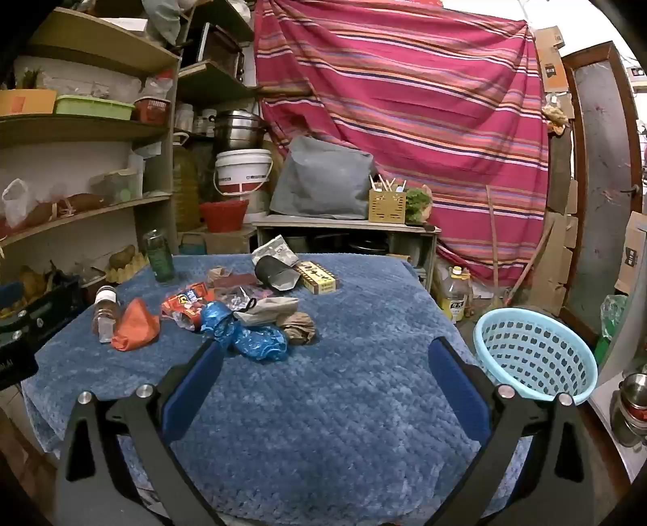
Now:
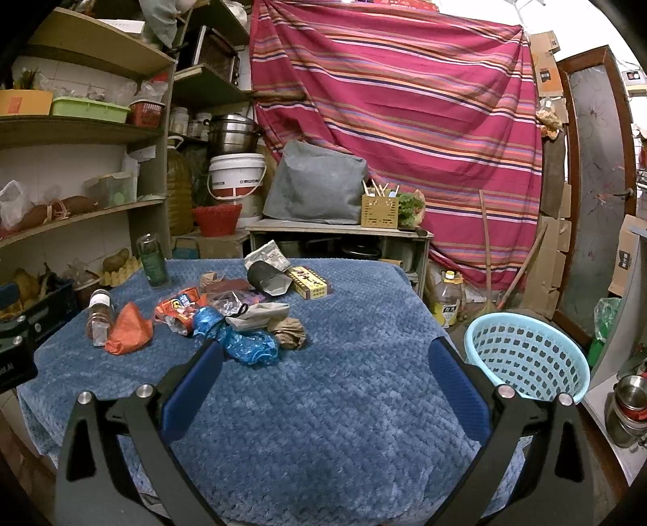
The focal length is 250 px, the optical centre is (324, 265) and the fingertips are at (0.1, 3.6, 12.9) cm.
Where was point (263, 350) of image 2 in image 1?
[271, 345]
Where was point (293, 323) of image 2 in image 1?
[302, 317]
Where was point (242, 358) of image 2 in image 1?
[250, 353]
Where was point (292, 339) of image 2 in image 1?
[301, 334]
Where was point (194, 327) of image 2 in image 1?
[202, 322]
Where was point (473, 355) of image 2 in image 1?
[482, 350]
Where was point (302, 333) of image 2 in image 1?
[311, 327]
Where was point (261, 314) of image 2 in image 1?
[270, 309]
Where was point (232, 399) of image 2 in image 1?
[241, 395]
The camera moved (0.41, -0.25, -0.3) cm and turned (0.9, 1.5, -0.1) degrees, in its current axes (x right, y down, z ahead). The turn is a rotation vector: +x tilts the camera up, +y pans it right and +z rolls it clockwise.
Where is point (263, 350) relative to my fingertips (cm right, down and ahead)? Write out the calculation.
In image 1: (271, 345)
Lens distortion: small
With the camera's turn undone = (271, 345) rotated by (-0.9, -1.5, 0.1) degrees = (264, 350)
Parallax in x = 264 - 263 = 1 px, too small to triangulate
Depth by eye: about 28.3 cm
Right of the camera: about -7.4 cm
Down from the camera: about 10.3 cm
Offset = (right, down, depth) - fingertips = (-7.4, 10.3, 28.3) - (0.1, 3.6, 12.9) = (-7.5, 6.7, 15.4) cm
Would the fingertips close on that exact spot? no
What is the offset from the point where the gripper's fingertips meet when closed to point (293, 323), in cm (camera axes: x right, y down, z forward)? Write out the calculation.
In image 1: (302, 317)
Lens distortion: small
With the camera's turn undone = (302, 317) rotated by (-0.9, -1.5, 0.1) degrees = (295, 321)
Parallax in x = 295 - 293 = 2 px, too small to triangulate
Depth by eye: about 31.5 cm
Right of the camera = (x - centre x) * depth / focal length = (293 - 324) * 31.5 / 250 = -3.9 cm
Down from the camera = (y - centre y) * depth / focal length = (323 - 265) * 31.5 / 250 = 7.3 cm
Offset = (right, down, depth) - fingertips = (-3.9, 7.3, 31.5) - (0.1, 3.6, 12.9) = (-4.0, 3.7, 18.6) cm
Would the fingertips close on that exact spot? no
